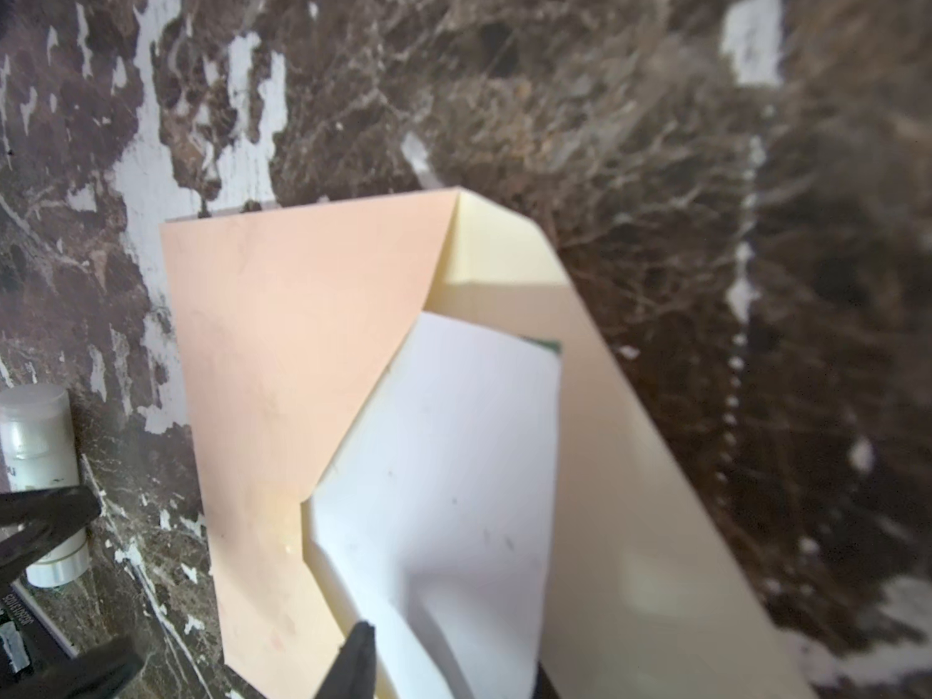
required vertical TCP shift to the envelope at (301,288), wrist frame (centimetres; use signs: + is up): 5.7
the envelope at (301,288) L-R distance from jaws (centimetres; use signs: + is right): -3.2
the white tube at (34,406) from gripper fingertips (centimetres): 20.5
tool tip to the envelope at (301,288) along axis (centimetres): 4.2
